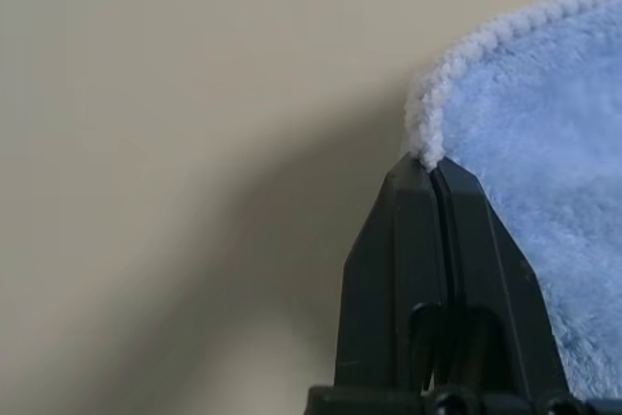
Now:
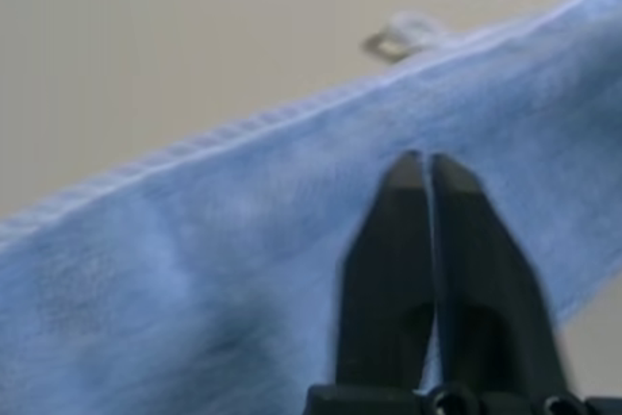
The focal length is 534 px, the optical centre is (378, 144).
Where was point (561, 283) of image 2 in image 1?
out of view
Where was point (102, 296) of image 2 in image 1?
[587, 90]
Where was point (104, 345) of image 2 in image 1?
[594, 128]
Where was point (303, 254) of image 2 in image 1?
out of view
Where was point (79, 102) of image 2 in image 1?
out of view
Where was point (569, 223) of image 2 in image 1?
out of view
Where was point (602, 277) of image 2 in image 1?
out of view
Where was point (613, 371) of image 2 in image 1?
out of view
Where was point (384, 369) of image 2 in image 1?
on the gripper
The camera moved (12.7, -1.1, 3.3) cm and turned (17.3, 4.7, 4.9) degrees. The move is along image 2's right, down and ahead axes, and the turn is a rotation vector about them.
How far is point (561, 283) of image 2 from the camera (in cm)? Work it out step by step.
Same point in image 1: out of view, so can't triangulate
Depth ~ 17.6 cm
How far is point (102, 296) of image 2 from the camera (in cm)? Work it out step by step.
Same point in image 1: (587, 90)
Lens distortion: small
Without the rotation = (587, 90) rotated by (-17.3, -4.7, -4.9) degrees = (541, 236)
Disparity in x = 541 - 102 = 439 px
Pixels from centre = 541 - 378 = 163 px
Depth = (focal length * move right - pixels from centre * move ahead) / disparity = (534 * 12.7 - 163 * 3.3) / 439 = (6781.8 - 537.9) / 439 = 6243.9 / 439 = 14.2 cm
